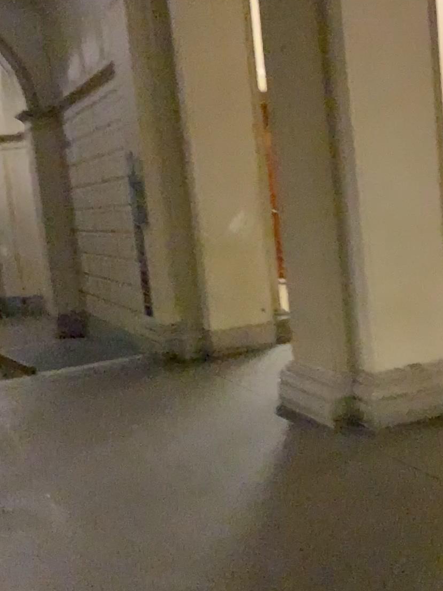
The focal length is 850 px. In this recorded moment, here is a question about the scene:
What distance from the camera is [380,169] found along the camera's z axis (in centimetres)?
471

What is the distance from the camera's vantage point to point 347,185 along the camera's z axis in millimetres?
4681

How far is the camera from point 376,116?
4676mm

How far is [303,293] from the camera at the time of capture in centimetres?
497

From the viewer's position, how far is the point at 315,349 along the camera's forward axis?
16.3 ft

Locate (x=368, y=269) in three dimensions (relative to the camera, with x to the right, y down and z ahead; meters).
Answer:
(0.82, -0.15, 4.73)

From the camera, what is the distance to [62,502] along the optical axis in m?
4.05

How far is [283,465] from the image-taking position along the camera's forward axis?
427 centimetres

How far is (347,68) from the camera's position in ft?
15.2

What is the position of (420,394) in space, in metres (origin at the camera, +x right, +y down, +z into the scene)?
(1.11, 0.55, 4.76)

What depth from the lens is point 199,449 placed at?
468cm
